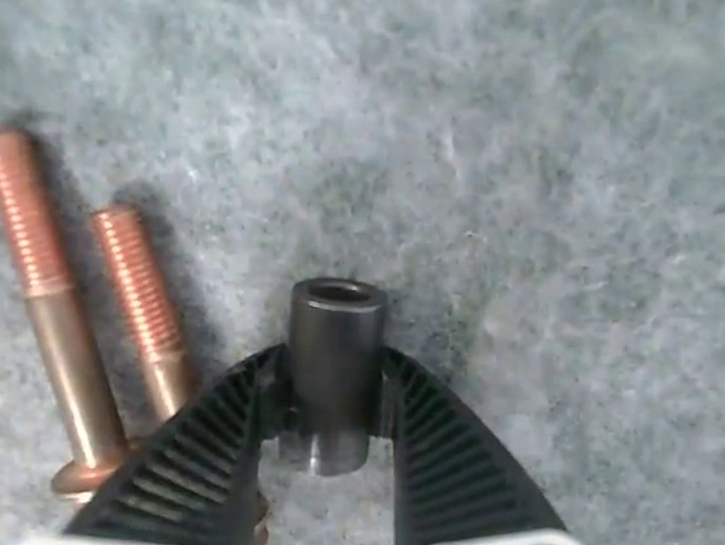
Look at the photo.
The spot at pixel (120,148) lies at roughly 11.3 cm from the camera.
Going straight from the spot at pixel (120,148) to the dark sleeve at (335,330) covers 5.5 cm.
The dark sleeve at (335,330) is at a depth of 10.2 cm.
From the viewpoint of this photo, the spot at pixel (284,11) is 10.7 cm away.
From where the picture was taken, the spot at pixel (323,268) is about 12.0 cm away.
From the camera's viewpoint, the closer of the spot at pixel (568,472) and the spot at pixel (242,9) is the spot at pixel (242,9).
